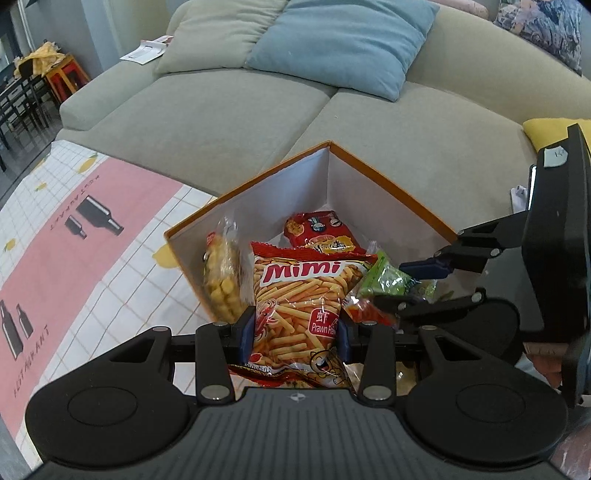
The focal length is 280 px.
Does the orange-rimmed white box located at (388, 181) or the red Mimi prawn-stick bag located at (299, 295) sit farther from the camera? The orange-rimmed white box sits farther back.
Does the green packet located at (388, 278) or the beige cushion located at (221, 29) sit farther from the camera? The beige cushion sits farther back.
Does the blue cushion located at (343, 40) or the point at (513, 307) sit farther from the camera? The blue cushion located at (343, 40) sits farther back.
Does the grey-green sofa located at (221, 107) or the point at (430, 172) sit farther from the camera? The grey-green sofa located at (221, 107) sits farther back.
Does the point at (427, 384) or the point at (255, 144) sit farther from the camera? The point at (255, 144) sits farther back.
